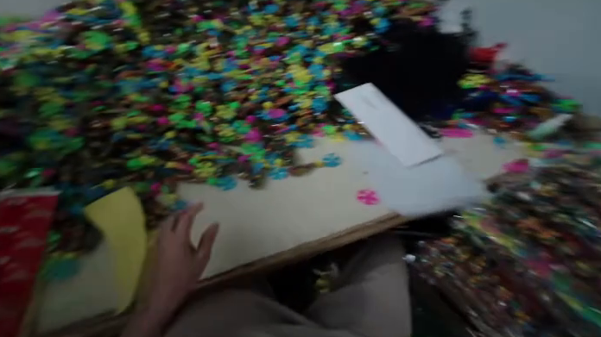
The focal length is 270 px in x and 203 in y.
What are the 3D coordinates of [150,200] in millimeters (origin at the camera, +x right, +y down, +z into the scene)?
(-303, 83, 549)

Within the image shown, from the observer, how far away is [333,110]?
71.7 cm

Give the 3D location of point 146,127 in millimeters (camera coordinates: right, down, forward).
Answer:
(-353, -124, 599)

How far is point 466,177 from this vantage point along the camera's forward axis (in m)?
0.668

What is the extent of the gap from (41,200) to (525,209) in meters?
0.851

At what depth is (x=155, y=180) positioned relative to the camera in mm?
576

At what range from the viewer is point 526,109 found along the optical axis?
0.722m

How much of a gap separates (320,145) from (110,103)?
1.730 ft

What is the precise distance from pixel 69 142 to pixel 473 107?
0.964 metres

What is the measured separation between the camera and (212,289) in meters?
0.486

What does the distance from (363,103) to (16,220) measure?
2.593 feet

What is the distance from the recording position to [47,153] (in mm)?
536

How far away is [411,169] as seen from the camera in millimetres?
672

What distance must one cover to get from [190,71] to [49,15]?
62.2 centimetres

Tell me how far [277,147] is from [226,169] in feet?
0.453

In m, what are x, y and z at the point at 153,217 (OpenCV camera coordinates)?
(-0.281, 0.121, 0.526)

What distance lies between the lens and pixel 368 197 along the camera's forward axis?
1.905ft

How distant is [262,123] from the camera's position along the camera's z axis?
0.684 meters
